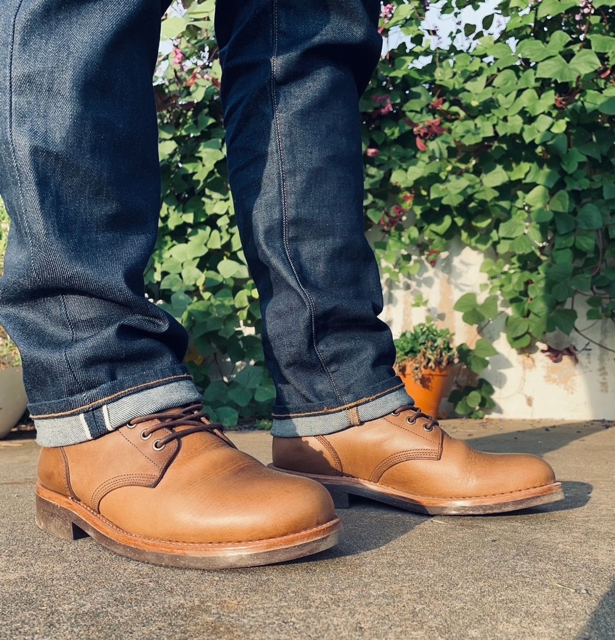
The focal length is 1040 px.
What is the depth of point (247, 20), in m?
1.180
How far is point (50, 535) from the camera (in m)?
1.028
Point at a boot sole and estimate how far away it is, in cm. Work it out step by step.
Position in the image: (176, 553)
Edges: (36, 520), (340, 540)
Size in the image = √((340 − 36)² + (540 − 520)²) = 305 px
Actual size ≈ 27.0 cm
Distance = focal length × actual size / size in the image = 1040 × 27.0 / 305 = 92.1 cm
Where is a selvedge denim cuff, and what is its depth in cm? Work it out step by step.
Position in the image: (113, 411)
Edges: (36, 434), (193, 385)
Size in the image = √((193 − 36)² + (434 − 385)²) = 164 px
Actual size ≈ 15.5 cm
Distance = focal length × actual size / size in the image = 1040 × 15.5 / 164 = 98.3 cm
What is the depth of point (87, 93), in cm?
95.9
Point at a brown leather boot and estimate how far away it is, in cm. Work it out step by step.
Position in the image: (180, 497)
Edges: (39, 474), (341, 523)
Size in the image = √((341 − 39)² + (523 − 474)²) = 306 px
Actual size ≈ 27.8 cm
Distance = focal length × actual size / size in the image = 1040 × 27.8 / 306 = 94.5 cm
